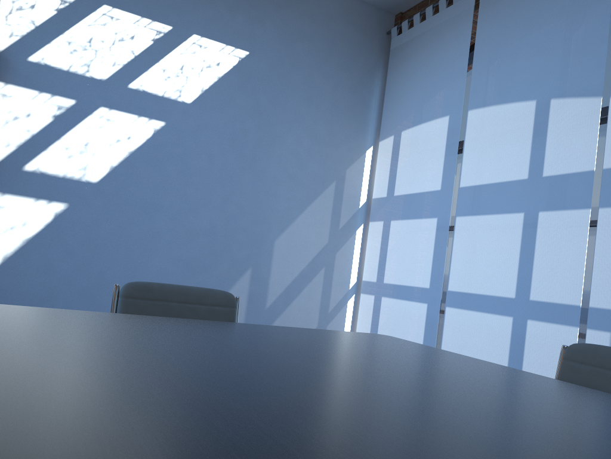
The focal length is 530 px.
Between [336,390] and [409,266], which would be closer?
[336,390]

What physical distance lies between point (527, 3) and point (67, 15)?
366cm

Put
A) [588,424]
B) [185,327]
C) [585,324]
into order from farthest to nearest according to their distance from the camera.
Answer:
1. [585,324]
2. [185,327]
3. [588,424]

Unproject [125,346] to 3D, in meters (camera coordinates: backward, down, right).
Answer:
(-1.25, 0.23, -0.43)

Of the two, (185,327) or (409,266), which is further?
(409,266)

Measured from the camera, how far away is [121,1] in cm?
450

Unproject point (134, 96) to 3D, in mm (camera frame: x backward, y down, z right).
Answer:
(-4564, -1328, -1476)

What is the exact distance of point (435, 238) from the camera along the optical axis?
4.62 meters

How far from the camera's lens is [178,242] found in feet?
15.6

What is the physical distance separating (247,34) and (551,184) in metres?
3.09

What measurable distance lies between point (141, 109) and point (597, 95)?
11.6ft

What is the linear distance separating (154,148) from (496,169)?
2874 millimetres

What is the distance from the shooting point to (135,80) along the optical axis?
457 centimetres

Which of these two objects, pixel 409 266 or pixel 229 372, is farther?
pixel 409 266

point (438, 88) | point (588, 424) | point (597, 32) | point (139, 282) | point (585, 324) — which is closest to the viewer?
point (588, 424)

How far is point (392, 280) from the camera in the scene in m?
5.09

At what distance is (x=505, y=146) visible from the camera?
407 centimetres

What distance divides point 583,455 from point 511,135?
3609 mm

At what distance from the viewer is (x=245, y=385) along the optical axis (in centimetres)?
100

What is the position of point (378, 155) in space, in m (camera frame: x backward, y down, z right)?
(-5.60, -1.01, 0.77)

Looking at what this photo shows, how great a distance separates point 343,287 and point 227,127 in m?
2.00

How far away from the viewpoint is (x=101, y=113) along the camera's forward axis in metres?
4.44

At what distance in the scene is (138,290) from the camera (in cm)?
220
